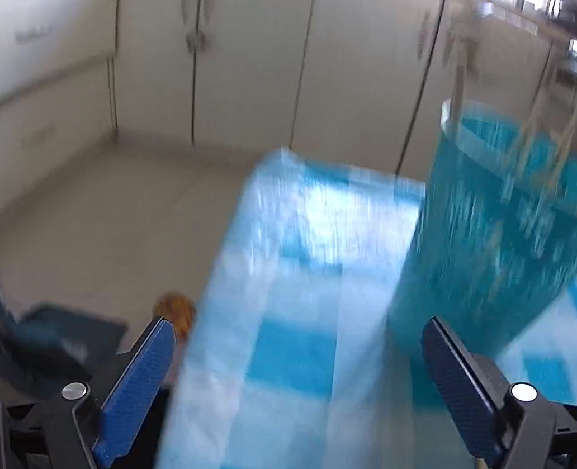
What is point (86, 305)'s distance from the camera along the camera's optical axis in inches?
27.45

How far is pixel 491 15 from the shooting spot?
60.5cm

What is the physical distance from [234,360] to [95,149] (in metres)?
1.26

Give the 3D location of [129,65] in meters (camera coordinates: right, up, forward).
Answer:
(-0.587, 0.614, 1.053)

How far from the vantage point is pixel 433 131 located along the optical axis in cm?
96.2

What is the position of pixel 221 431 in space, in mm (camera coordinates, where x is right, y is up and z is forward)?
(-38, -111, 168)

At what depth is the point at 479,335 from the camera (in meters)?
0.18

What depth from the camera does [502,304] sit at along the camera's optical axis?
0.513 feet

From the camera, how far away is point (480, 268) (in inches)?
6.08

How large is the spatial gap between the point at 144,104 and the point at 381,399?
1271 millimetres

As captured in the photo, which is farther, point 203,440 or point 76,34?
point 76,34

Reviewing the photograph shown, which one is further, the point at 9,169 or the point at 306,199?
the point at 9,169

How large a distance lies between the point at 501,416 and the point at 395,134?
3.436 feet

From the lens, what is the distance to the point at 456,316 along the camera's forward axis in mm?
179

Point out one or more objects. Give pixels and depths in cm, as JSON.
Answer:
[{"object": "teal holder", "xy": [511, 227], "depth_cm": 13.3}]

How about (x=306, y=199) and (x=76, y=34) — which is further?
(x=76, y=34)

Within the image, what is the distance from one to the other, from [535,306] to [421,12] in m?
0.93

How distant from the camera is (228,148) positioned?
1194mm
